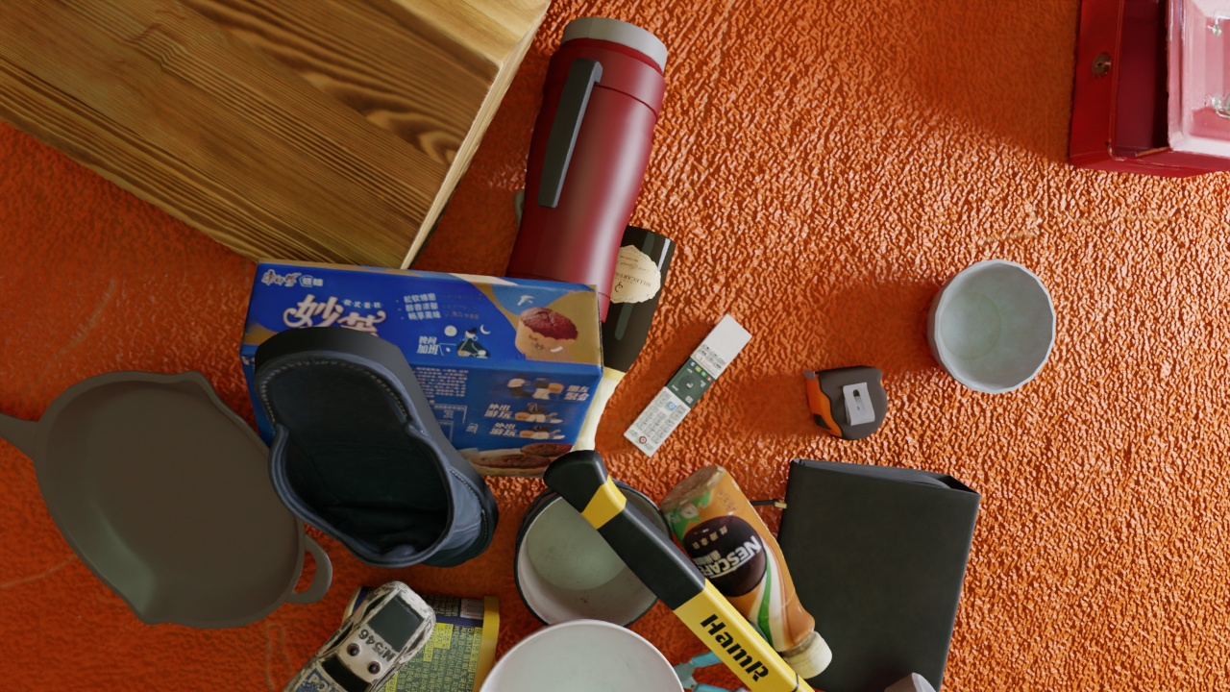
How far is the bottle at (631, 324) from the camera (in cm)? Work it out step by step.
Opposite edges: (652, 231), (590, 449)
Actual span across the line of sight ≈ 16.8 cm
Apparent span = √((652 - 590)² + (449 - 231)²) = 227 px
Focal length ≈ 880 px
Distance = focal length · actual span / apparent span = 880 · 16.8 / 227 = 65.1 cm
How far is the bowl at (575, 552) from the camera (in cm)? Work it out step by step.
Opposite edges: (517, 531), (668, 531)
Actual span across the line of sight ≈ 11.1 cm
Apparent span = 668 - 517 = 151 px
Distance = focal length · actual span / apparent span = 880 · 11.1 / 151 = 64.7 cm
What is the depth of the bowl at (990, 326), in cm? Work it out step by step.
Opposite edges: (990, 260), (990, 393)
Actual span across the line of sight ≈ 10.8 cm
Apparent span = 393 - 260 = 133 px
Distance = focal length · actual span / apparent span = 880 · 10.8 / 133 = 71.5 cm
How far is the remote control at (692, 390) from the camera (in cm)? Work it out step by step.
Opposite edges: (739, 324), (636, 447)
Actual span across the line of sight ≈ 12.5 cm
Apparent span = √((739 - 636)² + (447 - 324)²) = 160 px
Distance = focal length · actual span / apparent span = 880 · 12.5 / 160 = 68.8 cm
